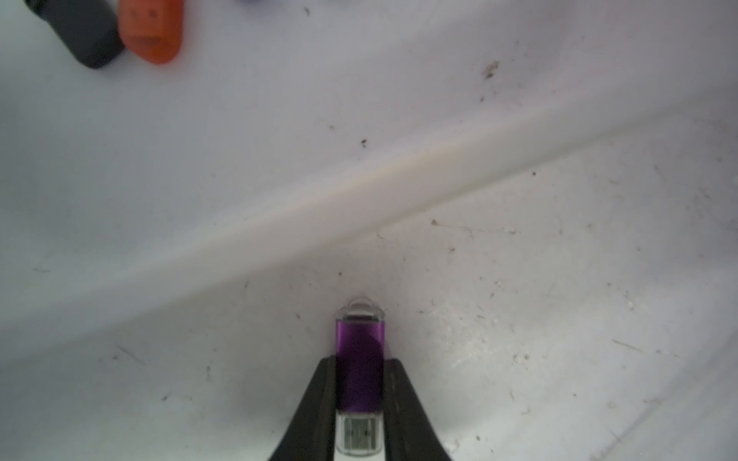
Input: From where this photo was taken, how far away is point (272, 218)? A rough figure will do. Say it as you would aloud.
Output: four inches
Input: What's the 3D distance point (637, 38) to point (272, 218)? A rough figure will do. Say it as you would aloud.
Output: five inches
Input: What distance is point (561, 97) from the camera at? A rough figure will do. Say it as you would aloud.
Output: three inches
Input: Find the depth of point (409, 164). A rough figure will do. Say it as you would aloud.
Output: four inches
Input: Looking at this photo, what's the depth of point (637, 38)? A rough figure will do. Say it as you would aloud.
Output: three inches
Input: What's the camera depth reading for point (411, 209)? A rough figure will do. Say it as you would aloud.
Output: four inches
